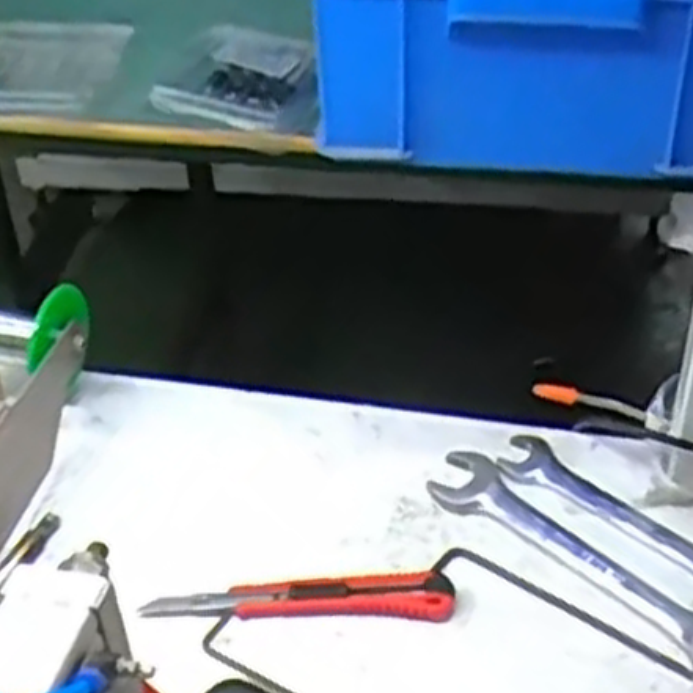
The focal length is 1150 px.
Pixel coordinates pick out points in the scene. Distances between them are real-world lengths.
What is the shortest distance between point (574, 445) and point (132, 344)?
4.944ft

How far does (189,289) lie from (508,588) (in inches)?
53.09

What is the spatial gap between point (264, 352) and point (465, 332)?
31.7cm

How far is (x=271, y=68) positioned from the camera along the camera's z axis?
73.1 centimetres

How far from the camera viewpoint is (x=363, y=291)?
176.7 cm

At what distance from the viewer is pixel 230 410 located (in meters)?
0.695

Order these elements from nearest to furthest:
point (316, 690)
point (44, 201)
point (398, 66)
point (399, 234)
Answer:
point (316, 690)
point (398, 66)
point (399, 234)
point (44, 201)

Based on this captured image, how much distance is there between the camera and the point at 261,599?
581mm

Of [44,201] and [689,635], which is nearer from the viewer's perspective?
[689,635]

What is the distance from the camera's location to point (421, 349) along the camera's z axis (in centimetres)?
178.6

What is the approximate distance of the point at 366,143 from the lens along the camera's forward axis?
0.641 m

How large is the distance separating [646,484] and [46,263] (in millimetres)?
1596

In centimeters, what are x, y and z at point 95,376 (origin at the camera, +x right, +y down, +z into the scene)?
(-15.5, 1.9, 72.2)

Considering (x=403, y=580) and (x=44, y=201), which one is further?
(x=44, y=201)

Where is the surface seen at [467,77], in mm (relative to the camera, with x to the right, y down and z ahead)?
(64, -141, 605)

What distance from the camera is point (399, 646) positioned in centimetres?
55.8

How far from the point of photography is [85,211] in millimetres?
1980

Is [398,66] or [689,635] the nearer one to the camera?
[689,635]

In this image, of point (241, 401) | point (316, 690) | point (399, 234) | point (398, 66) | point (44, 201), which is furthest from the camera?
point (44, 201)

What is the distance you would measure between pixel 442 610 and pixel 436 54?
11.26 inches

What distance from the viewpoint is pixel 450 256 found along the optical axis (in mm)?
1726

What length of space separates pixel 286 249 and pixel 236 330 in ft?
0.548

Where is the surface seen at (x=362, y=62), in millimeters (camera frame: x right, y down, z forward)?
(9, -151, 615)
